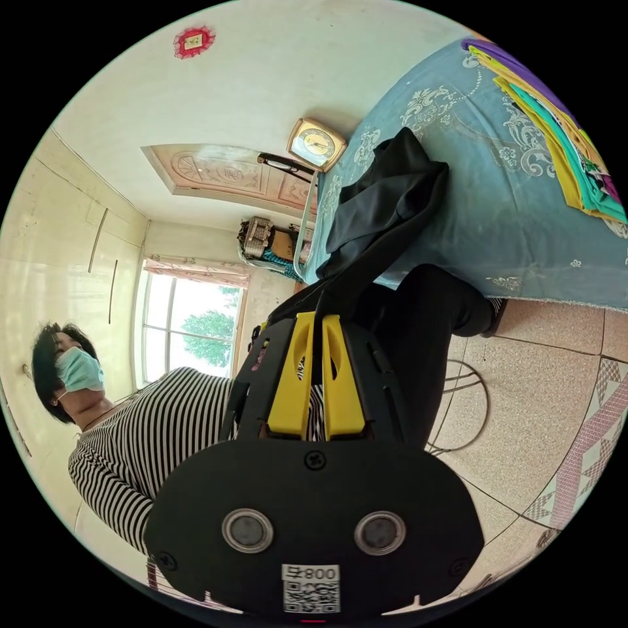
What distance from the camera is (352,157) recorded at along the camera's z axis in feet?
2.75

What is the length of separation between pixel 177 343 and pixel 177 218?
2564mm

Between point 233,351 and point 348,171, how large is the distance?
11.795ft

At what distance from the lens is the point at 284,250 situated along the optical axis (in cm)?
283.8

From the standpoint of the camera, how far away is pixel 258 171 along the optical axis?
5.084 ft

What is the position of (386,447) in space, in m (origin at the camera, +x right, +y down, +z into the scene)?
(0.022, 0.041, 0.047)

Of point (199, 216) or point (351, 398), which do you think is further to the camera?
point (199, 216)

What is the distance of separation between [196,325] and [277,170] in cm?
327.3

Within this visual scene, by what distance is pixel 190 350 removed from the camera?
11.122 ft

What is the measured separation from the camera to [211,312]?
3408 millimetres

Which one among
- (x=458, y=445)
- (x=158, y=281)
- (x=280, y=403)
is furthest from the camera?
(x=158, y=281)

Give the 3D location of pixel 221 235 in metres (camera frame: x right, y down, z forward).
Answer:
(-1.861, -1.599, 3.066)

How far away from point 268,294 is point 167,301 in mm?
2234

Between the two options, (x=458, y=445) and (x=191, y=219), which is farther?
(x=191, y=219)

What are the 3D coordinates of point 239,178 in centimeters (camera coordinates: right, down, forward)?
(-93.3, -164.9, 169.7)

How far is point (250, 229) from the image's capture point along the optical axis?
97.32 inches

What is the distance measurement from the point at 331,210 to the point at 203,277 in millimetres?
2967

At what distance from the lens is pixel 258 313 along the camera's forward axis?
350.9 cm

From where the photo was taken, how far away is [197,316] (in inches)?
131.45

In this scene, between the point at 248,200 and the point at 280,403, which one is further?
the point at 248,200

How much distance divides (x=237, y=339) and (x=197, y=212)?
8.139ft

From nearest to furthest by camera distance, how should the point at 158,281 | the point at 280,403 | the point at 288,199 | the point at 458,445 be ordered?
the point at 280,403 → the point at 458,445 → the point at 288,199 → the point at 158,281

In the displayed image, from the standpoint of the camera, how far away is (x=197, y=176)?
5.129ft
